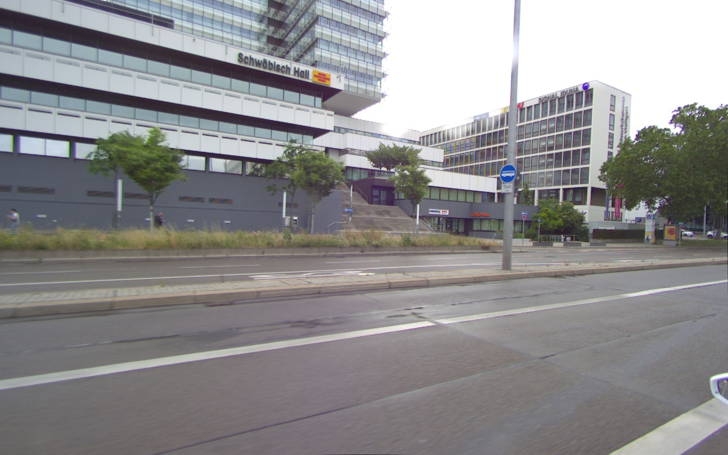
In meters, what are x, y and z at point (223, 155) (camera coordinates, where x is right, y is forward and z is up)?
(-15.48, 40.26, 7.73)

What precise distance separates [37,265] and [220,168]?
27.5 meters

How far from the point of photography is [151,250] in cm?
1697

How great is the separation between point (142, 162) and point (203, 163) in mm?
20480

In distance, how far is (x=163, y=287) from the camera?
701 cm

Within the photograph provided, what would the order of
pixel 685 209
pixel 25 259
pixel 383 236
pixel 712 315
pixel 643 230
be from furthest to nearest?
pixel 685 209, pixel 643 230, pixel 383 236, pixel 25 259, pixel 712 315

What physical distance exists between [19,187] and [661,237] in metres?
69.5

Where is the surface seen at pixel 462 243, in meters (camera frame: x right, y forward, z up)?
(6.96, 27.03, -0.96)

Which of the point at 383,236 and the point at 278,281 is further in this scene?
the point at 383,236

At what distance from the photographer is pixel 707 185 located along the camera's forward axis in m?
43.0

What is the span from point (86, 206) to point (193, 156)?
9948 millimetres

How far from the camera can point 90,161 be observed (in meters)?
29.0

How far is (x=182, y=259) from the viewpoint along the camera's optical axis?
51.3 ft

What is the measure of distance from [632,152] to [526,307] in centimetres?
5136

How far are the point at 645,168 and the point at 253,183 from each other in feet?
156

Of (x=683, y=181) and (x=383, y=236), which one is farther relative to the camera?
(x=683, y=181)

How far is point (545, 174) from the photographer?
74.4 meters

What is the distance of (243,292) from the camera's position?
295 inches

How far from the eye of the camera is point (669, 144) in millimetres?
53588

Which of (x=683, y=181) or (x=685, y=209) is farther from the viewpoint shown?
(x=685, y=209)

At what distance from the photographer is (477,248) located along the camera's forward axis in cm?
2695

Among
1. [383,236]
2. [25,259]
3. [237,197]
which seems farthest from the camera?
[237,197]

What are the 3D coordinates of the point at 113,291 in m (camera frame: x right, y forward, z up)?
(-4.46, 6.58, -1.04)
